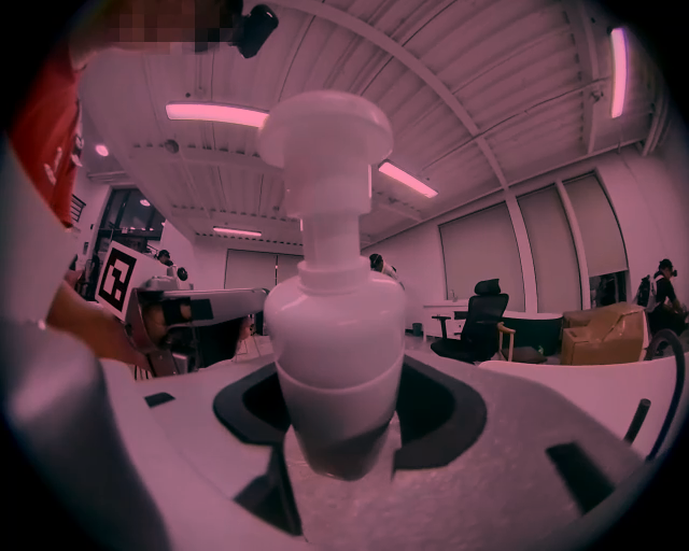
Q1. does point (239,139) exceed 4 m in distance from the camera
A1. no

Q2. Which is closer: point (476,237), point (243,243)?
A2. point (476,237)

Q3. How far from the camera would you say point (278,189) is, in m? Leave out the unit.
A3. 2.64

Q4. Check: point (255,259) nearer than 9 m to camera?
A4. yes

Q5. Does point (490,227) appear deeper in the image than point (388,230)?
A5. no

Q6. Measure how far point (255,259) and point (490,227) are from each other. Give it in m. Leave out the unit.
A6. 6.60

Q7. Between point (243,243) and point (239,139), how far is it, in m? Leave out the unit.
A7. 4.34

